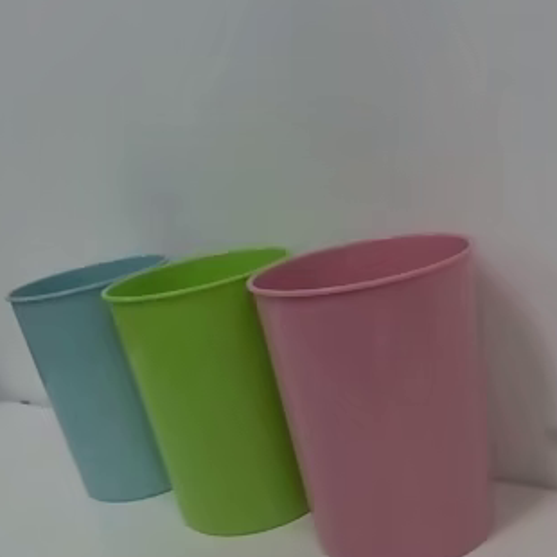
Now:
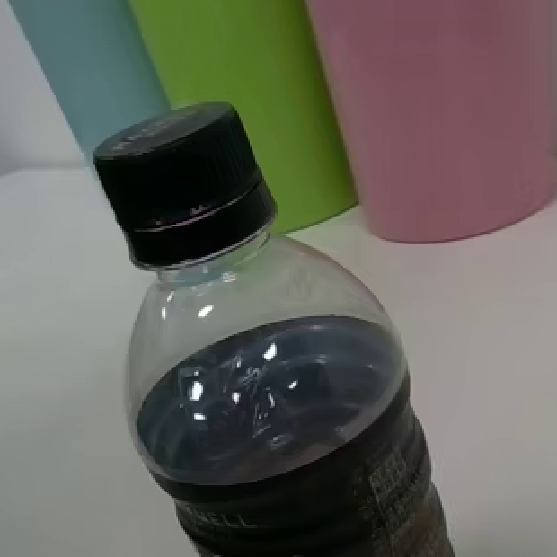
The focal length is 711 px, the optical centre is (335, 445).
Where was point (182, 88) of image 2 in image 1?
[159, 410]
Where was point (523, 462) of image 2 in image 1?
out of view
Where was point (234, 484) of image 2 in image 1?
out of view
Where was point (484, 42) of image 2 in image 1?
[426, 422]
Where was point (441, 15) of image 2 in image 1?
[388, 402]
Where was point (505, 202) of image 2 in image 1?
[445, 543]
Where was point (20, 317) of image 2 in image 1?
out of view
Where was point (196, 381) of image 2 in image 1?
out of view
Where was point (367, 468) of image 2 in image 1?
out of view
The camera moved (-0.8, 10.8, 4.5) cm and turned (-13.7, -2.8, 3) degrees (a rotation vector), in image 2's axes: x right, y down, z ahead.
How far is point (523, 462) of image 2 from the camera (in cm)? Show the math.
Same point in image 1: out of view, so can't triangulate
Estimated depth: about 30.4 cm
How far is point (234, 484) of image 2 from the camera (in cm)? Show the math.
Same point in image 1: out of view, so can't triangulate
Estimated depth: about 15.0 cm
